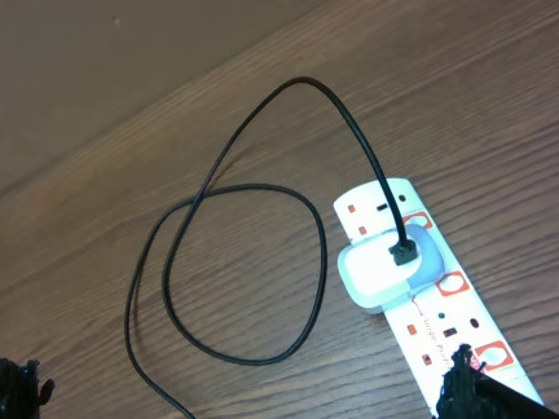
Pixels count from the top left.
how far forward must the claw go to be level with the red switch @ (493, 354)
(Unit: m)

0.147 m

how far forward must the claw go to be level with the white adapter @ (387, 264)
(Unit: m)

0.185 m

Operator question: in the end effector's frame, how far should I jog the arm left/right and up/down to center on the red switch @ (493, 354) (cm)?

Right by 16.7 cm, then down by 11.8 cm

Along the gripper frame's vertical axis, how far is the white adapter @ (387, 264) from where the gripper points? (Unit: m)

Down by 0.072 m

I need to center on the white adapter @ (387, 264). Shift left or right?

Right

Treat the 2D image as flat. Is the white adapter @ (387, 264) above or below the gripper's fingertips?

Above

